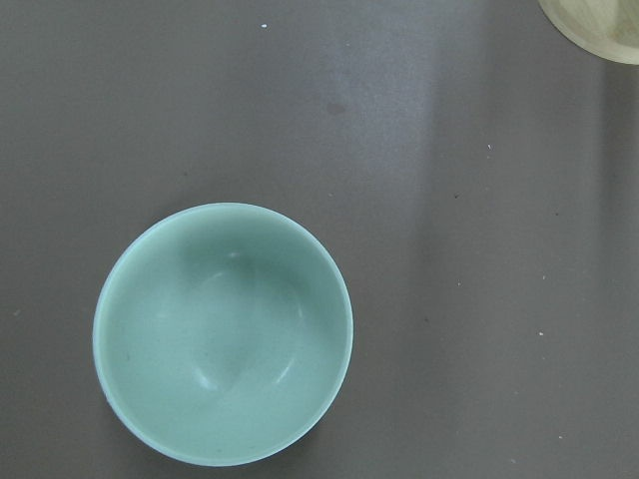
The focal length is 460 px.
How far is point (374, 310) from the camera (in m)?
0.300
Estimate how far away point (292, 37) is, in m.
0.330
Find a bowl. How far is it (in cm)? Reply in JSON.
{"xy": [223, 323], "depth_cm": 29.1}
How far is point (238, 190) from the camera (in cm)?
31.1
